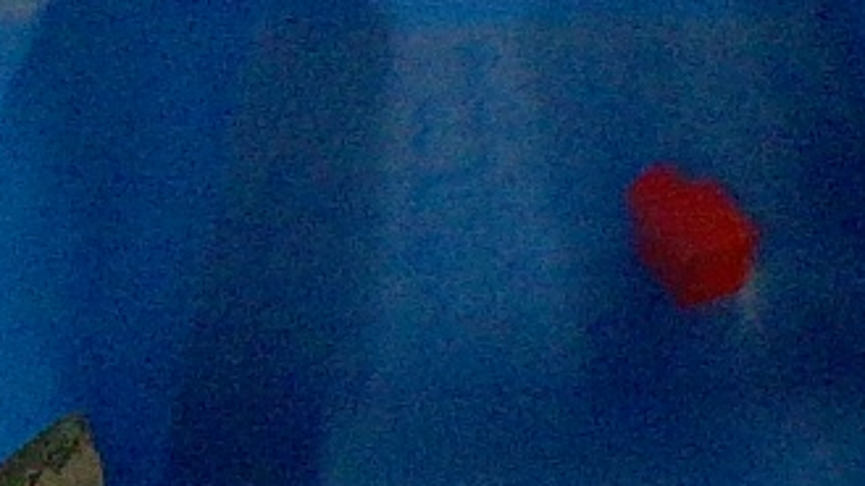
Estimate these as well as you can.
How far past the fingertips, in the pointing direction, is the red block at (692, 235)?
28.7 cm

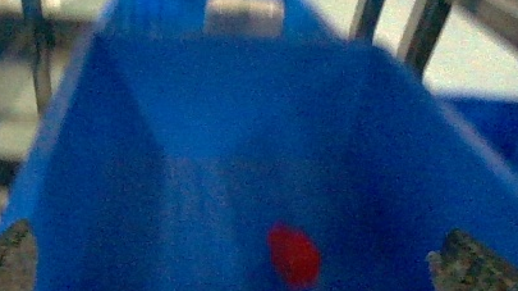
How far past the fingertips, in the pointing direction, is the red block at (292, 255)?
28.3 cm

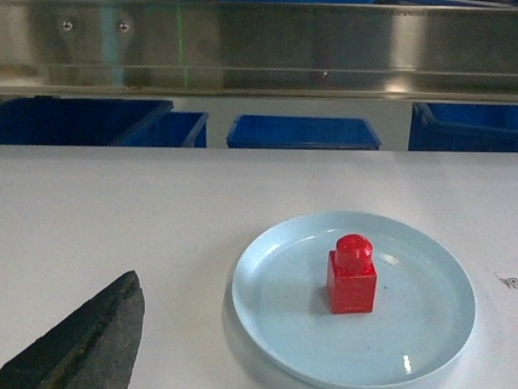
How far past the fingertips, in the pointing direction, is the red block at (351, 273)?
19.0 cm

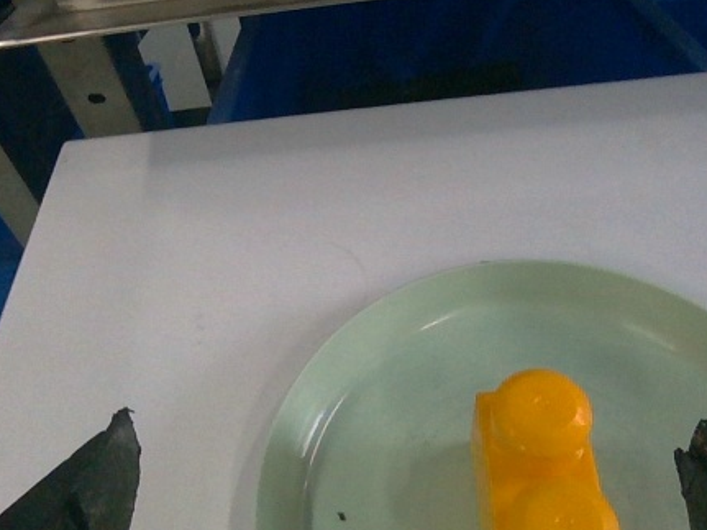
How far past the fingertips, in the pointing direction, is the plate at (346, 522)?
7.7 cm

